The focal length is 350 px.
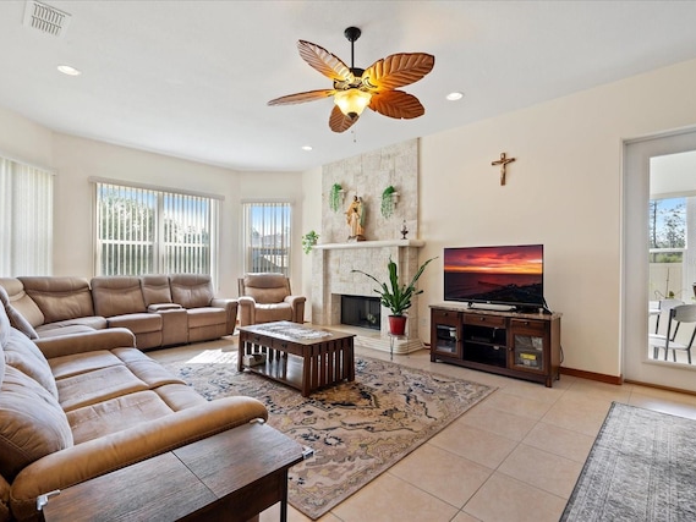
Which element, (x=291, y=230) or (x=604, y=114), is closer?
(x=604, y=114)

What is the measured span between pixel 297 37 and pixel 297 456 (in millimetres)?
2838

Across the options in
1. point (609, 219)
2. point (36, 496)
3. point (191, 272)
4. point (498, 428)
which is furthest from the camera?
point (191, 272)

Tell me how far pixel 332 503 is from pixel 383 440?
66 centimetres

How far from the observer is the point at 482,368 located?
373 cm

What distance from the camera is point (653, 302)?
3400 millimetres

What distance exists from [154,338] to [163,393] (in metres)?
2.90

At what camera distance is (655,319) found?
11.2 ft

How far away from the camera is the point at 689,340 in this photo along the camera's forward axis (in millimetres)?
3227

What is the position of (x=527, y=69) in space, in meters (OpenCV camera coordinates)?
(1.61, -1.73, 3.14)

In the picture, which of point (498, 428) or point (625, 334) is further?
point (625, 334)

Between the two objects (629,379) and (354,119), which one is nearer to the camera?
(354,119)

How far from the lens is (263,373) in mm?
3367

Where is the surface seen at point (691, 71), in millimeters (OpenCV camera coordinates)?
(2998, -1657, 3078)

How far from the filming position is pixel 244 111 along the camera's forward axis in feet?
13.1

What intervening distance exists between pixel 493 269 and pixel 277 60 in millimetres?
2992

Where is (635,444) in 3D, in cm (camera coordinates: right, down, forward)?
(188, 120, 230)

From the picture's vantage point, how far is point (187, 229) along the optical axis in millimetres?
5971

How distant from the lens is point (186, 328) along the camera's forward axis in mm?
4686

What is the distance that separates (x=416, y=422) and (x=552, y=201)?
2787mm

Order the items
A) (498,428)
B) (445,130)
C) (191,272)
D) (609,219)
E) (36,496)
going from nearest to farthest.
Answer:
(36,496)
(498,428)
(609,219)
(445,130)
(191,272)

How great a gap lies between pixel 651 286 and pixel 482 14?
9.74 feet

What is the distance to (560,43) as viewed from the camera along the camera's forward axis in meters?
2.77
